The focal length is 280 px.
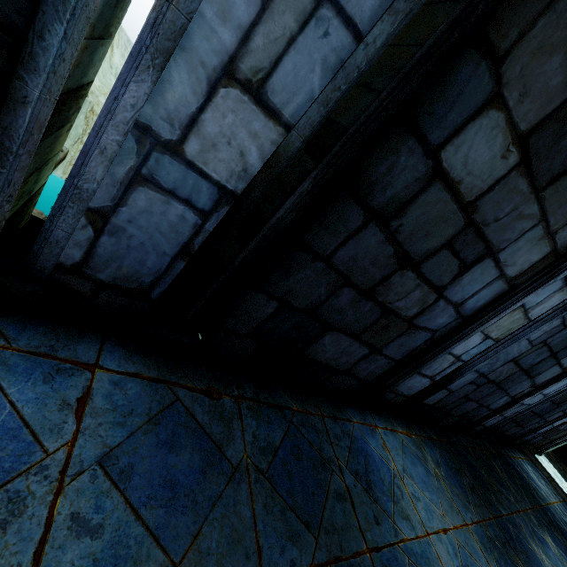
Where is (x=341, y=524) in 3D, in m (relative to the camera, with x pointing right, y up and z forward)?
(0.44, -1.82, 2.14)

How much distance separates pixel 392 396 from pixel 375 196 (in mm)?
3117

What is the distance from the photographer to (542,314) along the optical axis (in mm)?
3373

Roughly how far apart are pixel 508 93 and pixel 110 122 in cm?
206

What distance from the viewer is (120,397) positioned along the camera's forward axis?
1664 millimetres

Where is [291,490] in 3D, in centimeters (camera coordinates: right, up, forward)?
(6, -149, 204)

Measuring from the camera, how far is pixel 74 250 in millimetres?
1556

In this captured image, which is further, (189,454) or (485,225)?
(485,225)

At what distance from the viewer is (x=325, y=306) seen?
2354 millimetres

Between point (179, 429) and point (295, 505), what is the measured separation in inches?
39.1

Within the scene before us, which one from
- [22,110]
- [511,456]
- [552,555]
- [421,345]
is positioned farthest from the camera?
[511,456]

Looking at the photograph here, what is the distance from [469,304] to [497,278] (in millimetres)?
342

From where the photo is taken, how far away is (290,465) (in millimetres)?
2188

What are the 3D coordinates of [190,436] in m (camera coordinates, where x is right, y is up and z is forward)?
(-0.59, -0.97, 1.80)

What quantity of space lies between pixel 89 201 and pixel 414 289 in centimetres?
242

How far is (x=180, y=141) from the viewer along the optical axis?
4.42 ft

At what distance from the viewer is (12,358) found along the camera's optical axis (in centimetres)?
143

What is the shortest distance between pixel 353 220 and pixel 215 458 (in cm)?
178

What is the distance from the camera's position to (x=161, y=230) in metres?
1.61

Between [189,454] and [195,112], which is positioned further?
[189,454]

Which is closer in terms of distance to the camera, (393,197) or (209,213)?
(209,213)

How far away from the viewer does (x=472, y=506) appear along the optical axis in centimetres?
388

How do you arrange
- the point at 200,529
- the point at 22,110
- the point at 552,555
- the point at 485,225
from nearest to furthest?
the point at 22,110 < the point at 200,529 < the point at 485,225 < the point at 552,555
